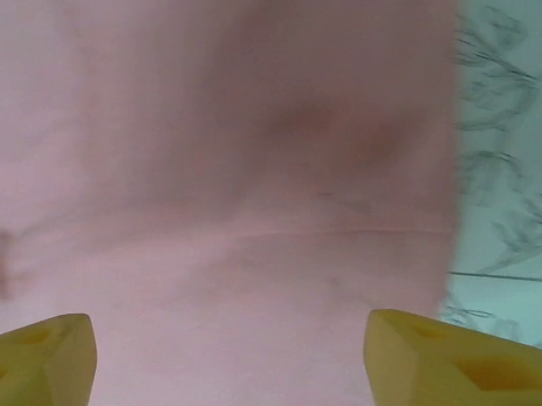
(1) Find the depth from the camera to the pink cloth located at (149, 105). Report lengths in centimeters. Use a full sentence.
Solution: By my estimate, the pink cloth is 15.5 cm from the camera.
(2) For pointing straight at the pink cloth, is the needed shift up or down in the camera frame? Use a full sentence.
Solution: For pointing at the pink cloth, the required shift in the wrist image is up.
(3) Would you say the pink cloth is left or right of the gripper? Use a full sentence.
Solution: Compared with the jaws, the pink cloth is off to the left.
